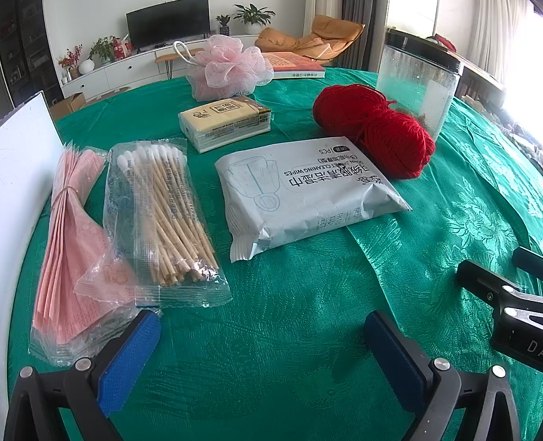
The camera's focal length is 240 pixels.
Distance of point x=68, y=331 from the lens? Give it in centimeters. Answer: 8.0
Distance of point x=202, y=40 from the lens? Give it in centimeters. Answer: 192.6
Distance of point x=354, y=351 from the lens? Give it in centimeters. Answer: 9.8
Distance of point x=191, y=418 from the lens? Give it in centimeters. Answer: 7.5
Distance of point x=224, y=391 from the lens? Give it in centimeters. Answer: 8.5
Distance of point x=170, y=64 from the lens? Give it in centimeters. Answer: 193.8
